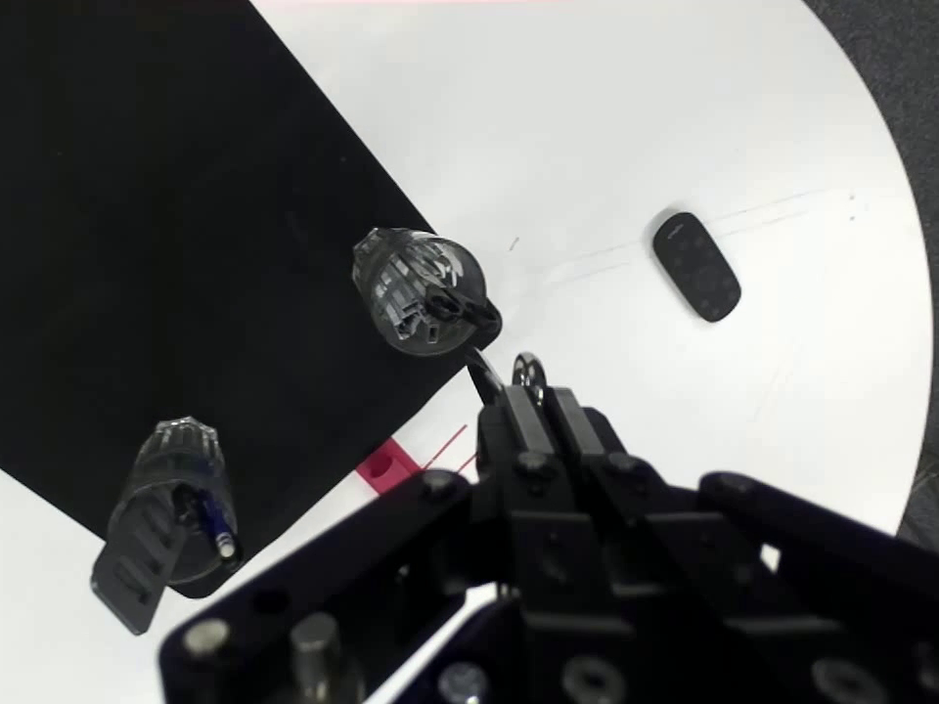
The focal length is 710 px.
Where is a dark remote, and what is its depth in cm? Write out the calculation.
Position in the image: (693, 262)
Edge pixels: (675, 282), (720, 252)
Size in pixels = √((720 - 675)² + (282 - 252)²) = 54 px
Physical size ≈ 4.9 cm
Distance from the camera = focal length × physical size / size in pixels = 710 × 4.9 / 54 = 64.4 cm
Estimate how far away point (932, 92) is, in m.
1.61
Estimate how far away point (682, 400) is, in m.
0.70
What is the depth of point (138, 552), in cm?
43.7
